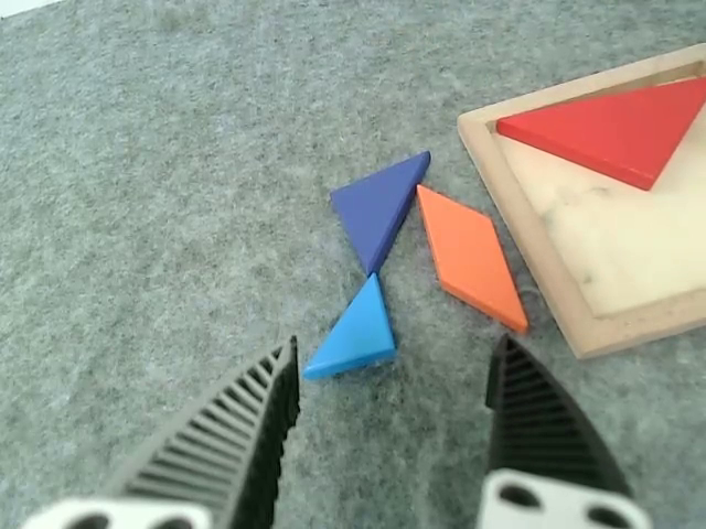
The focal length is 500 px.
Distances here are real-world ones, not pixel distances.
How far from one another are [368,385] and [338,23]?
0.21 metres

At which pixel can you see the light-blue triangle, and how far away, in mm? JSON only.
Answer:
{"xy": [355, 334], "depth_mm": 180}

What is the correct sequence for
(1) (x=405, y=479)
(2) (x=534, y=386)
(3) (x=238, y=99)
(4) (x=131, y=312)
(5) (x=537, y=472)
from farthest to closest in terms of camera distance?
(3) (x=238, y=99), (4) (x=131, y=312), (1) (x=405, y=479), (2) (x=534, y=386), (5) (x=537, y=472)

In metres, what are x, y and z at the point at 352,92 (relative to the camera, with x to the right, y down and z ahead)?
(0.000, -0.090, 0.258)

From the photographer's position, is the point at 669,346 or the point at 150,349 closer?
the point at 669,346

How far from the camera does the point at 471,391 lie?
6.79 inches

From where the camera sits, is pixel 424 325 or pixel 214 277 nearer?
pixel 424 325

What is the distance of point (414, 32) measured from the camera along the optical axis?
27.2 cm

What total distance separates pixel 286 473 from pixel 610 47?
0.24 meters

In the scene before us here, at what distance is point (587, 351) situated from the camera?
17.1 cm

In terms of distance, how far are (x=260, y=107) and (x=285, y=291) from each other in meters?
0.11

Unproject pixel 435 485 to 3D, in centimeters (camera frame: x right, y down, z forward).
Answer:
(2.7, 7.1, 16.1)

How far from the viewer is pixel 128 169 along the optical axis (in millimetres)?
257

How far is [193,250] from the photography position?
22.4 cm

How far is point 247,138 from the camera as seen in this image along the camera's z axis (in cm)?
25.4

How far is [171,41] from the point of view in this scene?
0.31 metres

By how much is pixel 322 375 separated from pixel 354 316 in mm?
24

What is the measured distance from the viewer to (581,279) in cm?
18.4
